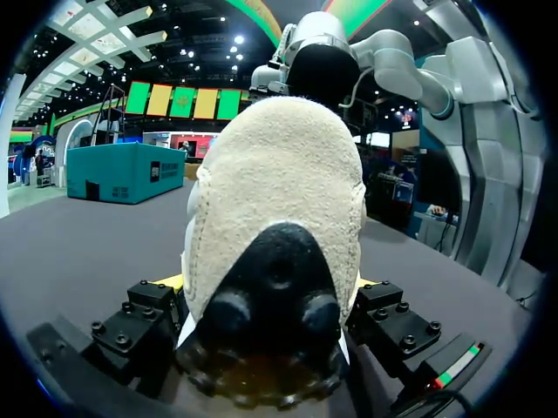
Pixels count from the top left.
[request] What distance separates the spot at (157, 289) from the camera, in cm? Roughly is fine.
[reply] approx. 7 centimeters
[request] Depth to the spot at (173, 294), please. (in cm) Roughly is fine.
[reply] approx. 7 centimeters
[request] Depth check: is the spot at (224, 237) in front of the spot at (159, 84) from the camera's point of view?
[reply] yes
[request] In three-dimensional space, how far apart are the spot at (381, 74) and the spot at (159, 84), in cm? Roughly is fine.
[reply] approx. 599 centimeters
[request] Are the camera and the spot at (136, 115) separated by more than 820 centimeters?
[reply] no
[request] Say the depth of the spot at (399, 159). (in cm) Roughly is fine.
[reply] approx. 359 centimeters
